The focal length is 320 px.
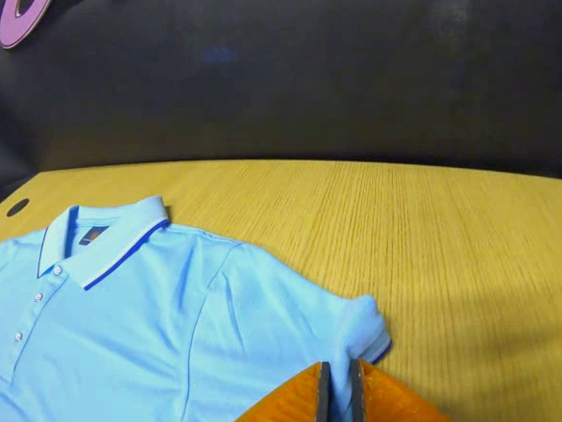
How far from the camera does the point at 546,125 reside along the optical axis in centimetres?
25.3

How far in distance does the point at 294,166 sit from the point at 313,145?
1.52 inches

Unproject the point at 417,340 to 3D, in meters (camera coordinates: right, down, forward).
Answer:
(0.077, 0.086, 0.150)

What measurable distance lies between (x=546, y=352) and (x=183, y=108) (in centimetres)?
45.6

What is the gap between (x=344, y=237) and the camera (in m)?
0.239

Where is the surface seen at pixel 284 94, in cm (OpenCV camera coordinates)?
(-0.1, -15.0, 32.7)

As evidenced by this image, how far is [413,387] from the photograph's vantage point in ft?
0.410

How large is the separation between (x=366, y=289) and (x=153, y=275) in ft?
0.542

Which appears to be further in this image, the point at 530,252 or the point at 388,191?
the point at 388,191

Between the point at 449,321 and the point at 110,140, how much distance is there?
0.503 m

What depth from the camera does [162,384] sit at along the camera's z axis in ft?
0.451

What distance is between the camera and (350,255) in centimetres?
22.2

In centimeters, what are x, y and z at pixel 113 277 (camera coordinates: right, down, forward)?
(-15.0, 6.0, 23.3)

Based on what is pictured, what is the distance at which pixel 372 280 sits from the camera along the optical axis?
0.197m

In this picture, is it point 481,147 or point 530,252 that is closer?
point 530,252

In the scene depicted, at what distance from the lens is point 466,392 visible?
0.113m

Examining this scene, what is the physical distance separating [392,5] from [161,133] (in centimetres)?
33.7

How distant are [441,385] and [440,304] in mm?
64

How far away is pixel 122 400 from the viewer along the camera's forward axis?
12.6cm

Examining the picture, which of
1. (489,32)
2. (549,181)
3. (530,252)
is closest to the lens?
(530,252)

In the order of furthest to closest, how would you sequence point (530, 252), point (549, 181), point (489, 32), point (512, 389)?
point (549, 181)
point (489, 32)
point (530, 252)
point (512, 389)

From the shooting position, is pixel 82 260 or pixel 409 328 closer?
pixel 409 328

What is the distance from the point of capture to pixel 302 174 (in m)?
0.342
